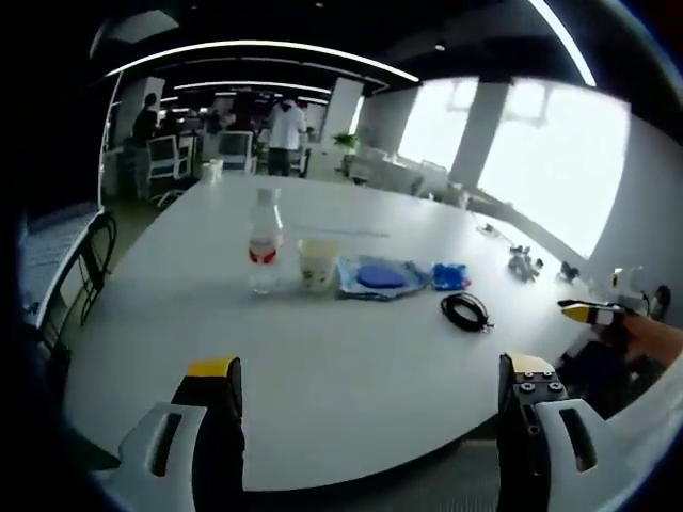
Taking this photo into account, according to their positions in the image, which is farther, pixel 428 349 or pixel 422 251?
pixel 422 251

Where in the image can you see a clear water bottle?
[263,241]

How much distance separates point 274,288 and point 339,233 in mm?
307

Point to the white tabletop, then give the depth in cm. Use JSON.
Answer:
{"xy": [320, 352], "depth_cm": 29.6}

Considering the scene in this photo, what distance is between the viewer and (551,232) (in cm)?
174.0

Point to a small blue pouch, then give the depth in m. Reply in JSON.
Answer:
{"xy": [449, 276], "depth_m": 0.556}

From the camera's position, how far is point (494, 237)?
3.746ft

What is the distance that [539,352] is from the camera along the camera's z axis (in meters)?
0.388

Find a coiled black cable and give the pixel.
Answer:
(465, 310)

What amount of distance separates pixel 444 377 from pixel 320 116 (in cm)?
621.3

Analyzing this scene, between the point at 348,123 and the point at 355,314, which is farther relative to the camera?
the point at 348,123

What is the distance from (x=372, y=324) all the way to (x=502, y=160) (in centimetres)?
288.9

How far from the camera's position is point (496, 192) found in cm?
237.4

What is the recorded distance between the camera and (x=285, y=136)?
7.628 feet

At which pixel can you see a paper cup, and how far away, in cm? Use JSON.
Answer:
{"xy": [317, 265], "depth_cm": 35.8}

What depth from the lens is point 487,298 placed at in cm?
54.0

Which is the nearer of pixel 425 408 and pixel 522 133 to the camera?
pixel 425 408

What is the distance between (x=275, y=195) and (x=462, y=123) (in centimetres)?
367.3

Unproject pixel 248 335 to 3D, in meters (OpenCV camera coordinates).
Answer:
(-0.165, 0.103, 0.281)

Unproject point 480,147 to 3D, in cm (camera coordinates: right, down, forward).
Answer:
(159.2, -156.7, 249.8)

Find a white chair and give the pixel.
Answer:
(165,160)

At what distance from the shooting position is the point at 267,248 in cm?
31.2

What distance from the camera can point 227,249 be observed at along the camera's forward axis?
43.4cm
